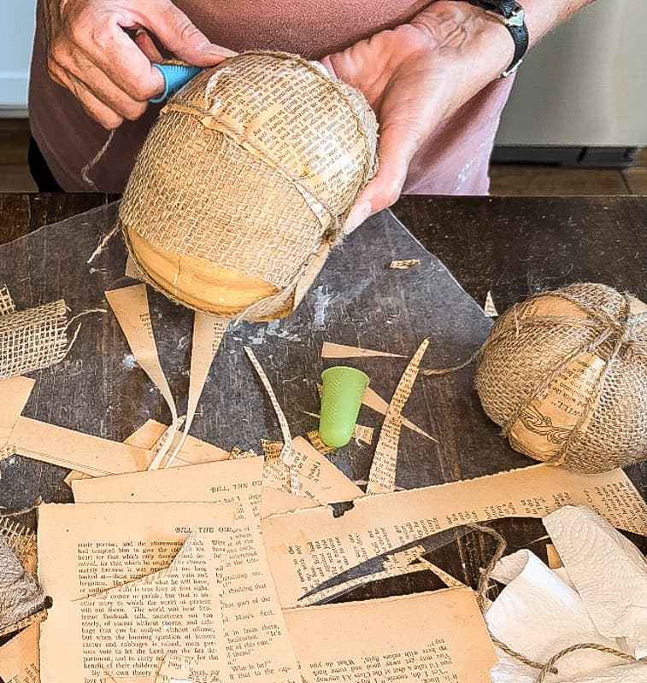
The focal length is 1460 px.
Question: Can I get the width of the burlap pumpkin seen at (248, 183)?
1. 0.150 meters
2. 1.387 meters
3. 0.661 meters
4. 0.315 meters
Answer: 1

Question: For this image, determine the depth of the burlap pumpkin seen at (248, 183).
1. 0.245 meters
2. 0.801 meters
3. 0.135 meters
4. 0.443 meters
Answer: 2

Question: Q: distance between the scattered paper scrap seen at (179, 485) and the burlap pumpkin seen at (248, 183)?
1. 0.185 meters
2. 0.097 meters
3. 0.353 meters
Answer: 1

